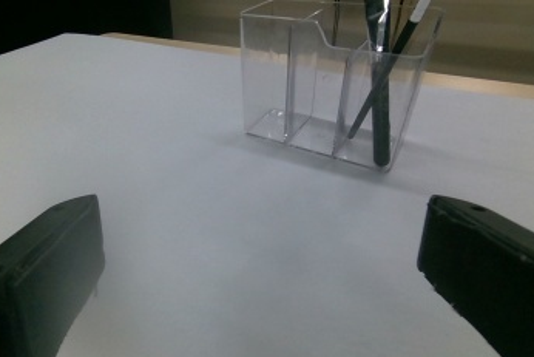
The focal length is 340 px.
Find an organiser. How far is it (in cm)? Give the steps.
Position in the image: (315, 67)
Edge pixels: (243, 77), (417, 90)
Size in the image = sqrt((417 - 243)**2 + (90 - 77)**2) = 174 px
Real size ~ 12.5 cm
Depth = focal length * real size / size in the image = 340 * 12.5 / 174 = 24.4 cm
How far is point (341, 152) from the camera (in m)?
0.258
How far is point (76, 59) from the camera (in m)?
0.508
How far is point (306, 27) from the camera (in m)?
0.220
